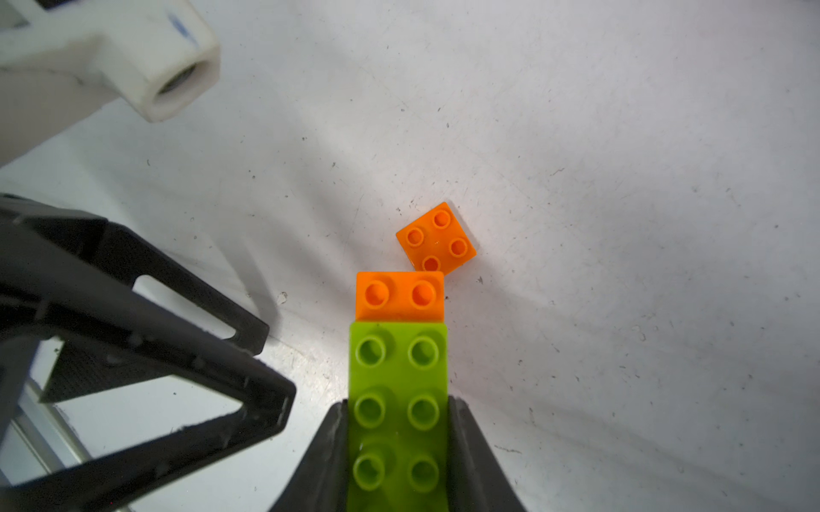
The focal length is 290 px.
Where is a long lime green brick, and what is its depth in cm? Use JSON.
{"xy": [397, 434], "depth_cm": 8.6}
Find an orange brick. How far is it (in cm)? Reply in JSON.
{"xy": [394, 295], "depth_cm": 9.3}
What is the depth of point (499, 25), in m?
0.154
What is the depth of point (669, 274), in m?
0.139
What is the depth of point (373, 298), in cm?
9.4
